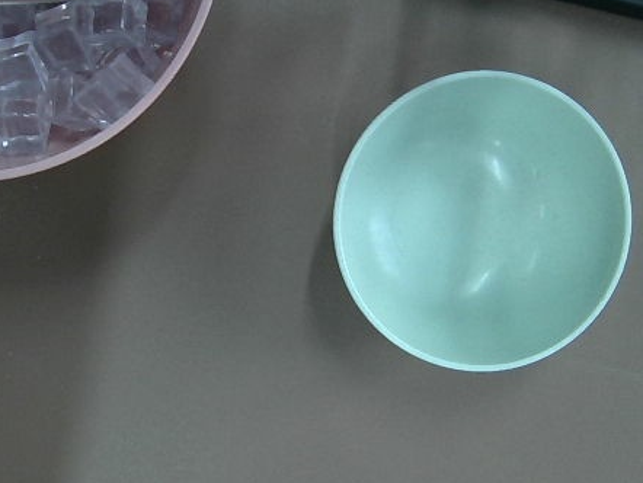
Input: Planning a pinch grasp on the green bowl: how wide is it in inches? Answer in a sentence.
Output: I'd estimate 5.4 in.
